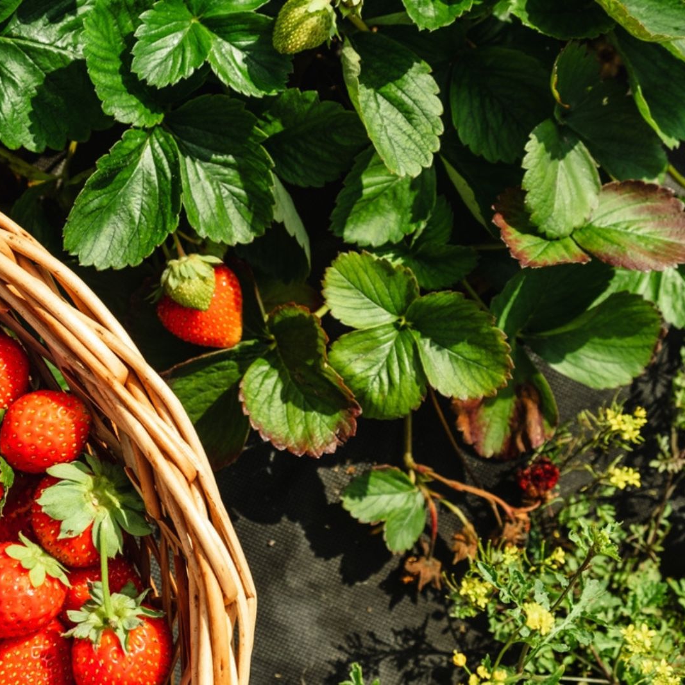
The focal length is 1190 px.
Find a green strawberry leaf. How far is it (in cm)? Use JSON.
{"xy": [222, 169], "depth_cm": 48.7}
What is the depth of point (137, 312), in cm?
54.1
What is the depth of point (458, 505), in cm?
61.3
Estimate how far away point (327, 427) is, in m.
0.523
